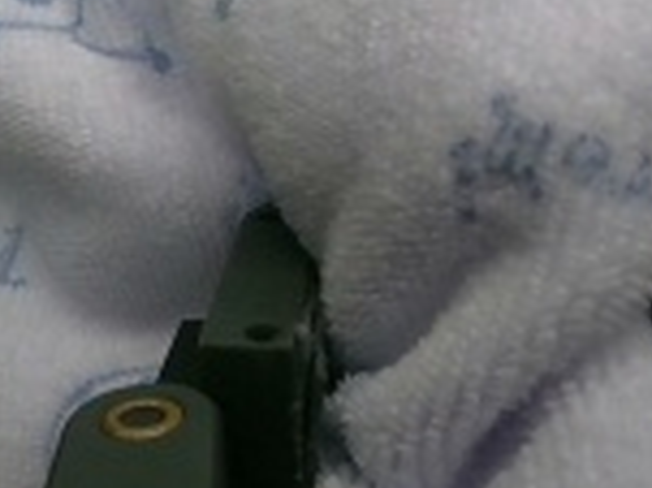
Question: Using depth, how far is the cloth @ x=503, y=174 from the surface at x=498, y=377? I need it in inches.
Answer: 0.7 in

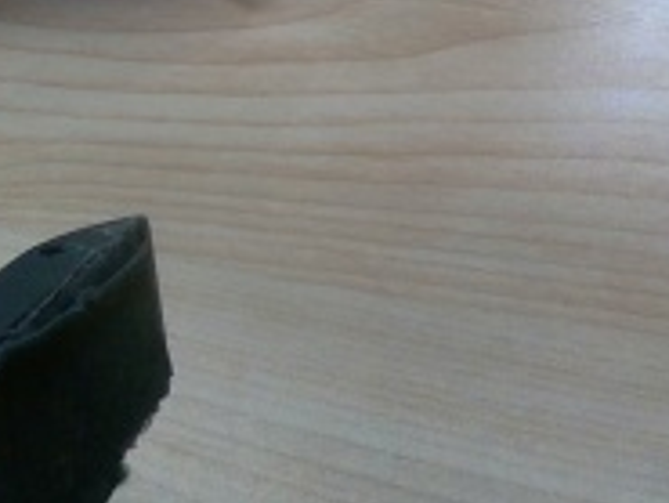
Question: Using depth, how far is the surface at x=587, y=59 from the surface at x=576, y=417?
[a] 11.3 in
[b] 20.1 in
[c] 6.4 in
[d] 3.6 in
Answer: [d] 3.6 in

